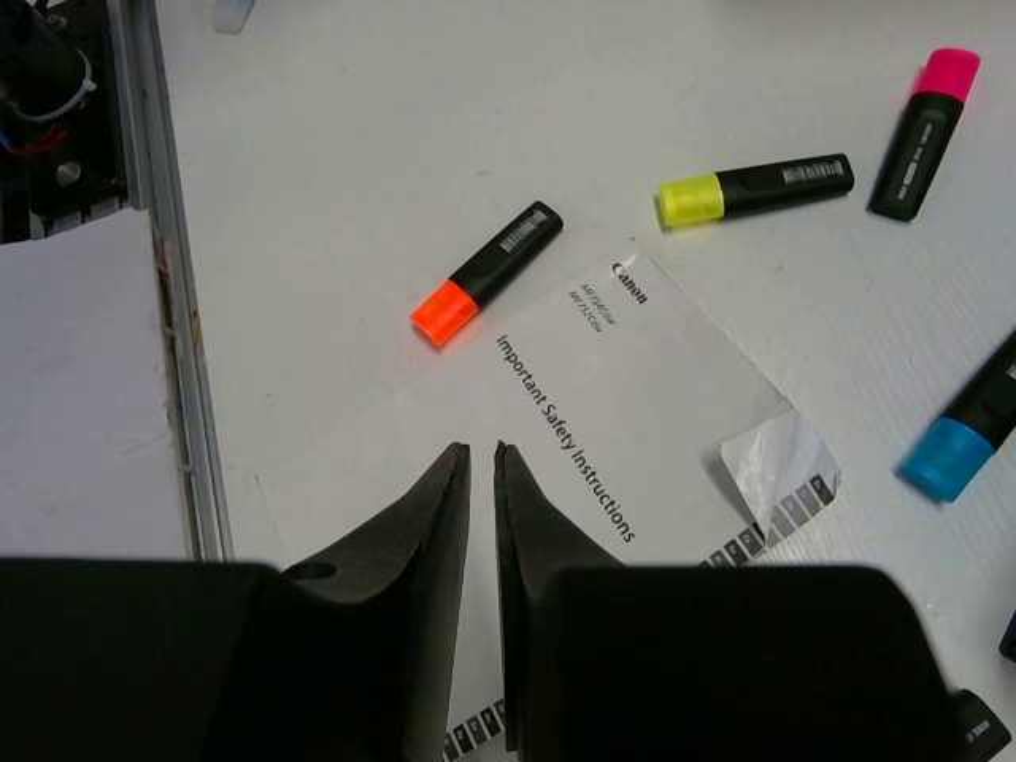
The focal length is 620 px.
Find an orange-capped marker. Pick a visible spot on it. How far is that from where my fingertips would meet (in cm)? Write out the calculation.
Where the fingertips would meet: at (482, 459), depth: about 14.9 cm
Orange-capped marker: at (478, 281), depth: about 35.7 cm
Forward = object depth - fingertip depth = 35.7 - 14.9 = 20.8 cm
Right of the fingertips: about -1.1 cm
Down from the fingertips: about -7.9 cm
Straight-line distance = sqrt(forward^2 + right^2 + down^2) = sqrt(20.8^2 + (-1.1)^2 + (-7.9)^2) = 22.3 cm
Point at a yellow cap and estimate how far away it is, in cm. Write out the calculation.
Pixel: (692, 199)
Opposite edges: (659, 207), (721, 194)
Apparent span = sqrt((721 - 659)^2 + (207 - 194)^2) = 63 px
Real span: about 3.5 cm
Depth = focal length * real span / apparent span = 620 * 3.5 / 63 = 34.4 cm
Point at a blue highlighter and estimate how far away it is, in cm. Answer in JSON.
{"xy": [975, 424], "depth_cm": 29.1}
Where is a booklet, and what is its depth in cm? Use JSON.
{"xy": [646, 427], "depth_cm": 31.2}
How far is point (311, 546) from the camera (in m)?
0.339
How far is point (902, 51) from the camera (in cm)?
37.1
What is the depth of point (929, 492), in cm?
29.4
